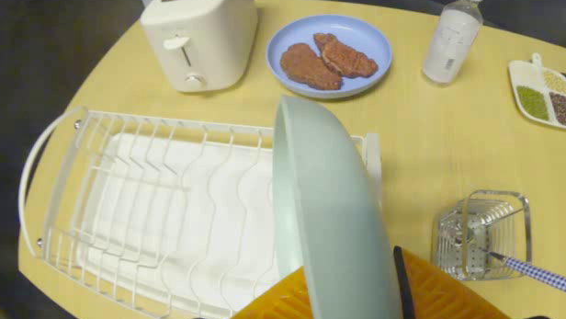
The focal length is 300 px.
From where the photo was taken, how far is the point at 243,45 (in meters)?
0.467

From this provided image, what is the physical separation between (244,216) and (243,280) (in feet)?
0.298

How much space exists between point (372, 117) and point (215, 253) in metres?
0.304

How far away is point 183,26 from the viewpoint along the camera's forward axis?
354 mm

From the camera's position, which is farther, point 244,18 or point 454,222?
point 244,18

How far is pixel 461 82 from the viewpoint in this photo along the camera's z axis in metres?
0.420

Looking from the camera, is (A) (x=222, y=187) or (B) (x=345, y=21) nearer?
(A) (x=222, y=187)

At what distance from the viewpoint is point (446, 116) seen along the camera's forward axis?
0.397m

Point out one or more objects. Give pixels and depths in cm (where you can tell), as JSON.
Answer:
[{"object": "small wire basket", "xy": [483, 235]}, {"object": "spoon", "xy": [527, 270]}, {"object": "small divided tray", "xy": [547, 95], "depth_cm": 36.4}, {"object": "blue dish", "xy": [331, 26], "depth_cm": 50.7}, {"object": "dish rack", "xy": [147, 210], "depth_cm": 39.2}, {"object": "clear bottle", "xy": [453, 35]}]

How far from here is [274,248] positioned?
0.344 m

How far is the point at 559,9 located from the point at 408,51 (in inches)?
17.71

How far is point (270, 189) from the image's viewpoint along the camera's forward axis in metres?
0.381

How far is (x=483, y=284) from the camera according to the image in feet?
0.903

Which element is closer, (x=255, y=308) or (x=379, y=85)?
(x=255, y=308)

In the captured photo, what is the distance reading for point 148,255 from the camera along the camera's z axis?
0.364 m

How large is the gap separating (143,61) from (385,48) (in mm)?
489

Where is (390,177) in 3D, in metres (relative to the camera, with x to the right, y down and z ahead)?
(0.138, 0.029, 0.371)

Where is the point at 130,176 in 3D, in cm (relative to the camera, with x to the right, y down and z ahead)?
(-24.0, 3.3, 42.0)
